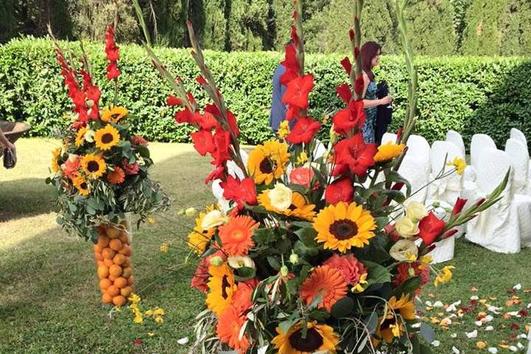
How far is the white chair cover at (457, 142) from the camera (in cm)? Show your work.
Edge pixels: (446, 134), (465, 151)
Real size ~ 29.5 cm
Apparent size = sqrt((465 - 446)**2 + (151 - 134)**2) = 25 px
Focal length ~ 520 px
Distance from the camera = focal length * real size / apparent size = 520 * 29.5 / 25 = 613.6 cm
